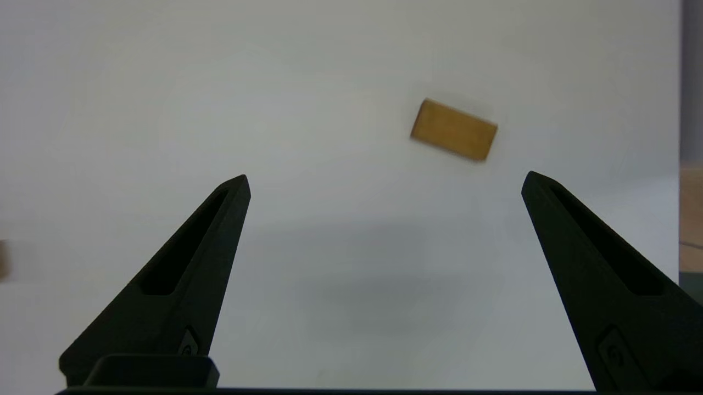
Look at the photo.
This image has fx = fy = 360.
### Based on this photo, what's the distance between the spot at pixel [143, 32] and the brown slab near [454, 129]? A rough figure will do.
Approx. 12 inches

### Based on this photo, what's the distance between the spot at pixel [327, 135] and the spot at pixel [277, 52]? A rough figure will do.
Approx. 3 inches

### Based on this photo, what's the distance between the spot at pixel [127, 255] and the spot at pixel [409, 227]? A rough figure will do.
Approx. 10 inches

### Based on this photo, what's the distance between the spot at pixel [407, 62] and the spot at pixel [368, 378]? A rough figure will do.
Approx. 11 inches

